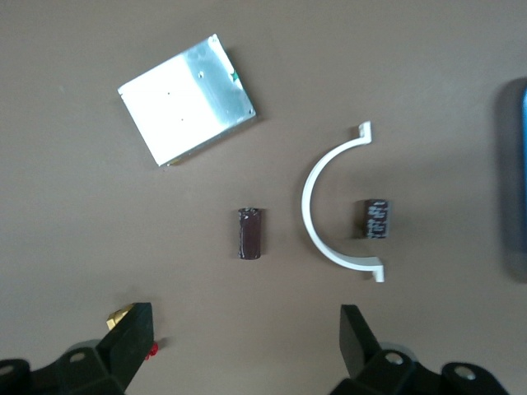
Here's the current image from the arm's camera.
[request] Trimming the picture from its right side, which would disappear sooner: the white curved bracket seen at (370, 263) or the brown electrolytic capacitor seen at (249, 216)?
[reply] the white curved bracket
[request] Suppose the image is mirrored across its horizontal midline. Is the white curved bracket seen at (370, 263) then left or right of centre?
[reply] right
